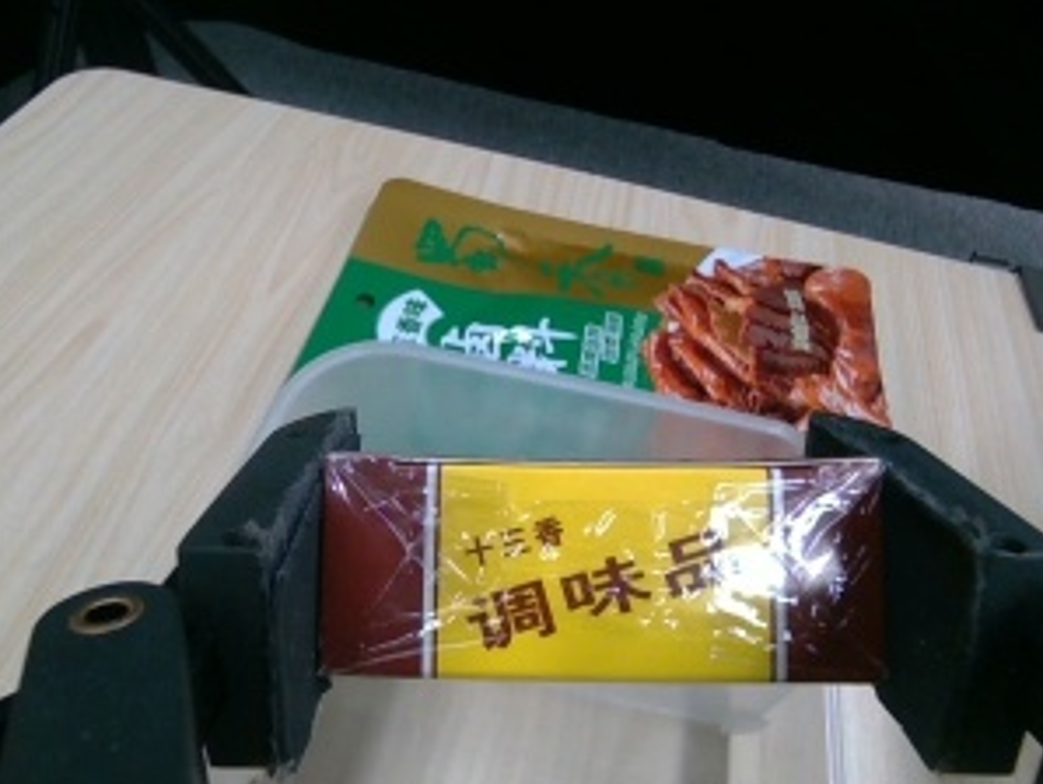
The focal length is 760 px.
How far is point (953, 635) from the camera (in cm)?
7.0
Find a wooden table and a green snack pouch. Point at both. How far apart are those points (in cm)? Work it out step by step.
Wooden table: at (106, 260), depth ≈ 32.4 cm
Green snack pouch: at (509, 295), depth ≈ 32.4 cm
Offset in the image plane ≈ 17.3 cm
Depth offset = 32.4 - 32.4 = 0.0 cm
Total distance = √(offset in the image plane² + depth offset²) = √(17.3² + 0.0²) = 17.3 cm
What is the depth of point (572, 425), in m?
0.19
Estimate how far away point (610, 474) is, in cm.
8.4
